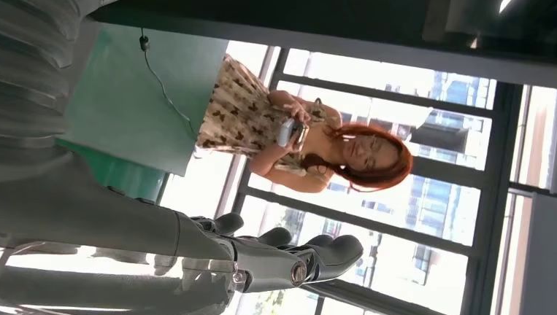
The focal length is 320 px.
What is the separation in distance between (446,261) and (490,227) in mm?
352

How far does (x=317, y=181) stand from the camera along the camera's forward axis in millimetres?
1147

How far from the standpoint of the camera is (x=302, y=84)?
2.55 metres

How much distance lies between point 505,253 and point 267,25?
2.28 m

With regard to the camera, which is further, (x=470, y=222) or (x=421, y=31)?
(x=470, y=222)

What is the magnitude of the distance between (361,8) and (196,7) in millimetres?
170

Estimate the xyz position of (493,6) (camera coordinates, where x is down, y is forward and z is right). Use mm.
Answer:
(-119, 243, 168)

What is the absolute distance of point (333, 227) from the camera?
7.637ft

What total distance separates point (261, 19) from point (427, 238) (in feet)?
7.21

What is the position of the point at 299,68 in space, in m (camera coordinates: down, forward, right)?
(-0.736, 2.600, 0.176)

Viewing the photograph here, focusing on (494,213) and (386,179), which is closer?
(386,179)

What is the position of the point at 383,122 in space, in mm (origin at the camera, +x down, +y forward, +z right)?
(-269, 2383, 798)

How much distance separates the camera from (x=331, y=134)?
1153 millimetres

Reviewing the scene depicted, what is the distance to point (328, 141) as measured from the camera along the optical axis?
1149mm

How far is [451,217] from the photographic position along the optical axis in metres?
2.11

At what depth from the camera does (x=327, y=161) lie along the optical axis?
114.5cm

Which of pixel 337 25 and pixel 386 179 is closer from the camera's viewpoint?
pixel 337 25

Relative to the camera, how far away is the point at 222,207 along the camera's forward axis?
2412 mm

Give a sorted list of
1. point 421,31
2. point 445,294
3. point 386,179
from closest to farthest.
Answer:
point 421,31, point 386,179, point 445,294

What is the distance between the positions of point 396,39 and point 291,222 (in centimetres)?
223.4

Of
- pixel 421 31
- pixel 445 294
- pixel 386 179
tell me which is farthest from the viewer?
pixel 445 294

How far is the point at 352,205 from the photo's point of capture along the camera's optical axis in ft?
7.62

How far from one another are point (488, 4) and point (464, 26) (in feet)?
0.07
